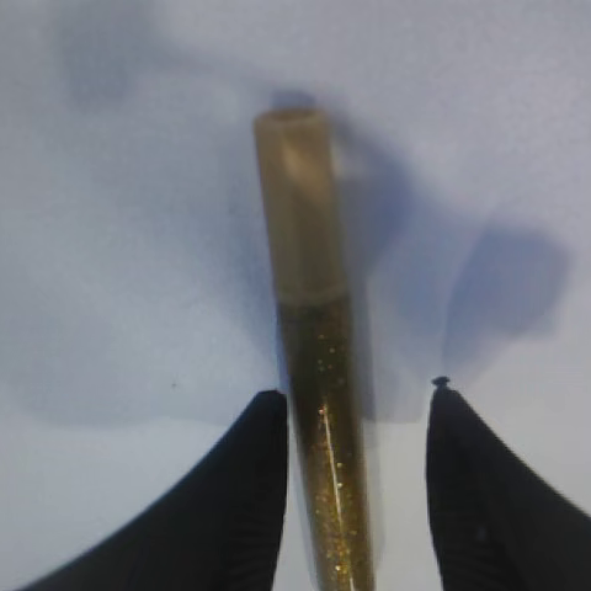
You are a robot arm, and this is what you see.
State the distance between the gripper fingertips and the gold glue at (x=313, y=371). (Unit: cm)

1.8 cm.

